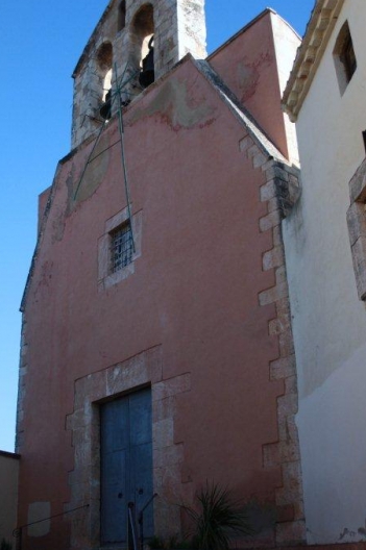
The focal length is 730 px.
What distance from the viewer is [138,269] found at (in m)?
9.90

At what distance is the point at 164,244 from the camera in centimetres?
955

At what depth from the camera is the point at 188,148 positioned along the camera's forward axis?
963 centimetres

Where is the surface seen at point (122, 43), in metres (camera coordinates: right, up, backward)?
(-1.01, 3.87, -12.20)

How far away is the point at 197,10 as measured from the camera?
11438mm

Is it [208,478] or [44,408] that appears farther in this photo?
[44,408]

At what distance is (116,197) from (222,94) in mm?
2467

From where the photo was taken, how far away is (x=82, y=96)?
41.3 ft

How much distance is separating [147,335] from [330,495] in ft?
12.0

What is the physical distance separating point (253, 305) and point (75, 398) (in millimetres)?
3636

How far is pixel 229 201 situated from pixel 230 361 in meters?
1.94

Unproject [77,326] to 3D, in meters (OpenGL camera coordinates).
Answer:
(-1.55, -0.76, -10.76)

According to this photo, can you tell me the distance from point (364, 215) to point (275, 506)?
9.60 feet

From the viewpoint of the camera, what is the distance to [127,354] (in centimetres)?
959

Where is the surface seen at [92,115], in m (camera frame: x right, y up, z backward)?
(-1.53, 2.70, -12.34)

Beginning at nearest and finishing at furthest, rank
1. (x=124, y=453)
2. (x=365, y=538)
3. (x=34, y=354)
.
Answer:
(x=365, y=538)
(x=124, y=453)
(x=34, y=354)

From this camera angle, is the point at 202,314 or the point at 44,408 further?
the point at 44,408

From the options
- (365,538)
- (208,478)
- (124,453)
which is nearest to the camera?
(365,538)

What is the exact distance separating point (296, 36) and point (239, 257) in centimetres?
336

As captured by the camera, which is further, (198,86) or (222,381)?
(198,86)

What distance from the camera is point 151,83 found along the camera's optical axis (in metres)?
11.0

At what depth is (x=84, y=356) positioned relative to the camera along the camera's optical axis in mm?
10433

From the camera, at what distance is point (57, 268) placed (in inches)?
463
